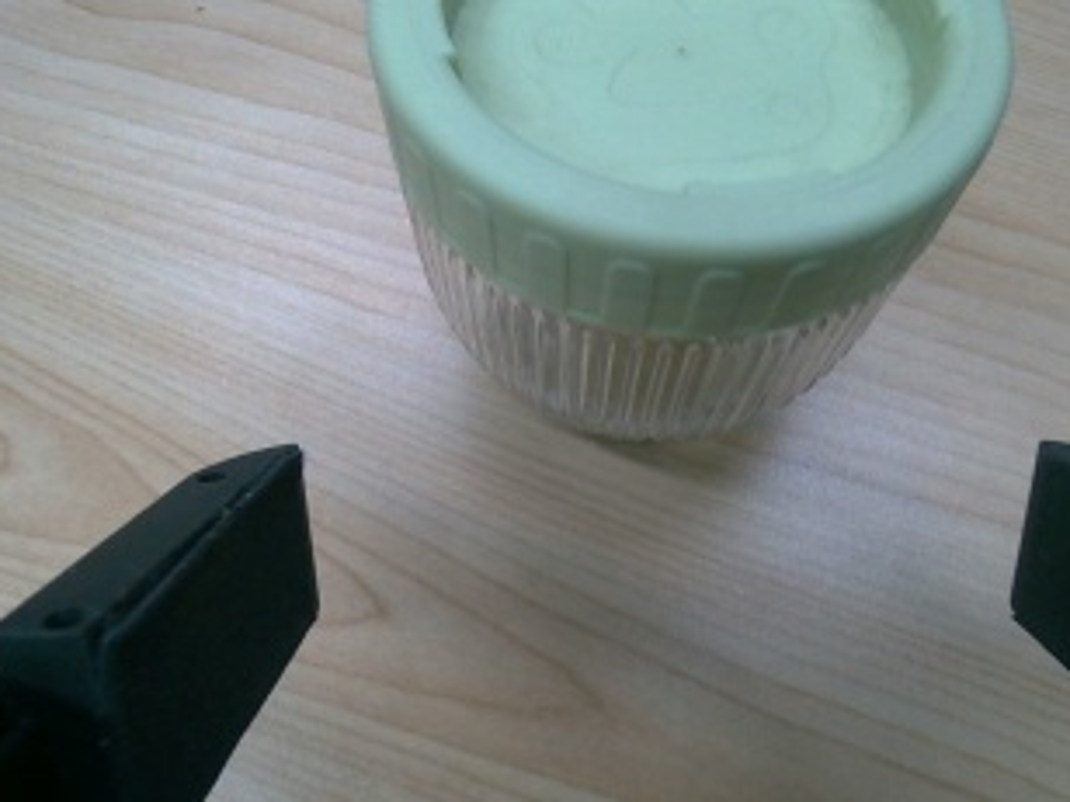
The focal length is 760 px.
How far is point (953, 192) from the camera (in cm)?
8.4
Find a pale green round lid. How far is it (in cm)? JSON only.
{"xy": [686, 234], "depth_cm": 7.6}
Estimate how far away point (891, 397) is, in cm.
15.4
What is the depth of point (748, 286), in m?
0.081
